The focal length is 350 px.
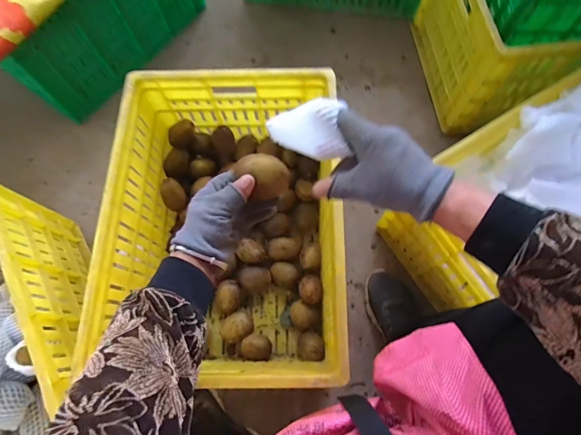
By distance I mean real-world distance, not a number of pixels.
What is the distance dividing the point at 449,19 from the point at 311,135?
22.70 inches

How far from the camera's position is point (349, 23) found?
0.939m

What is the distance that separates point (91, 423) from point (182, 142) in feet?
1.766

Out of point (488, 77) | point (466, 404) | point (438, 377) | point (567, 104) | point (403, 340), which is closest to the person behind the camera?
point (466, 404)

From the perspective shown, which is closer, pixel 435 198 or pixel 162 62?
pixel 435 198

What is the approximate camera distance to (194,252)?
37.1cm

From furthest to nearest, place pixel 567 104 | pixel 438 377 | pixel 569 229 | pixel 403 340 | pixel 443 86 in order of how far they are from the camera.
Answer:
pixel 443 86 → pixel 567 104 → pixel 403 340 → pixel 438 377 → pixel 569 229

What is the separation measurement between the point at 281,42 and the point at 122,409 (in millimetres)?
906

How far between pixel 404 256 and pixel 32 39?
2.741 ft

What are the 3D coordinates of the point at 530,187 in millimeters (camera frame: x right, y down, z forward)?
(370, -46, 532)

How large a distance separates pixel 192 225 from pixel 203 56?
71.1cm

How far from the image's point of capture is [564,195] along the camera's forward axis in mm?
525

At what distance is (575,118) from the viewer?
51.1 cm

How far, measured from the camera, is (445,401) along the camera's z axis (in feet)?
1.167

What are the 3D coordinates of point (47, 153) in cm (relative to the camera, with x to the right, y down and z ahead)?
(-58.5, -15.4, 85.2)

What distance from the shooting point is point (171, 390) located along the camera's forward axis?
294 millimetres

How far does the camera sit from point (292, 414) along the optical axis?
2.123 feet

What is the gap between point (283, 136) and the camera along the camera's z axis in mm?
392

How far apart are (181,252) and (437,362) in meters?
0.317

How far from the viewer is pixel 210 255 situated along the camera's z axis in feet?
1.227

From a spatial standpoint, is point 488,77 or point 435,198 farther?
point 488,77

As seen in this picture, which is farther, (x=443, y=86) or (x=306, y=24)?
(x=306, y=24)

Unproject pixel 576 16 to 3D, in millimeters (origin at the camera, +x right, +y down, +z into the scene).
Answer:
(508, -358, 613)
